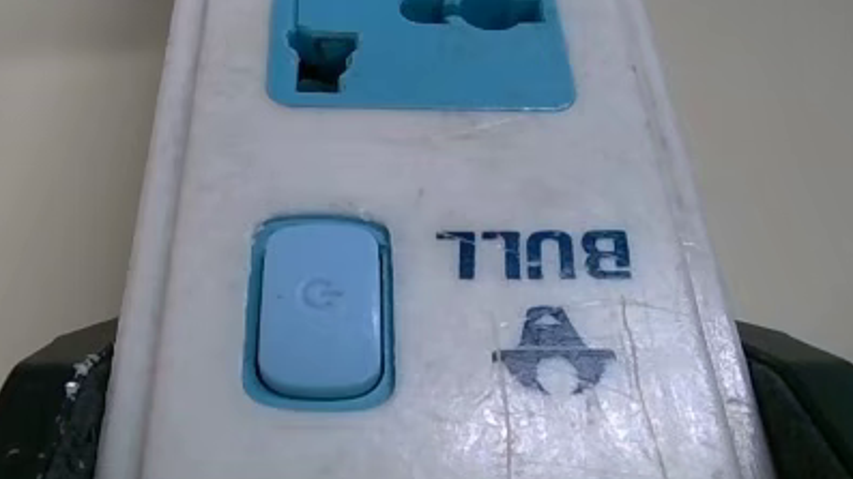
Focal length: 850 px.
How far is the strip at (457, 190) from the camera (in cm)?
8.4
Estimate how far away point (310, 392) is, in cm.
7.1
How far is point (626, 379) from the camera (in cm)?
7.2
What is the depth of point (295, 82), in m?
0.092
